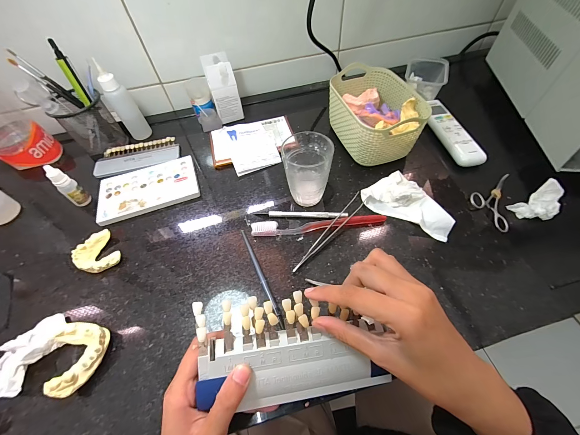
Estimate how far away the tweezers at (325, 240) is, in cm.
35.1
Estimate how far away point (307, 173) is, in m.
0.33
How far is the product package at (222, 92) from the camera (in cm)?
51.8
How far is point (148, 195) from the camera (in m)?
0.41
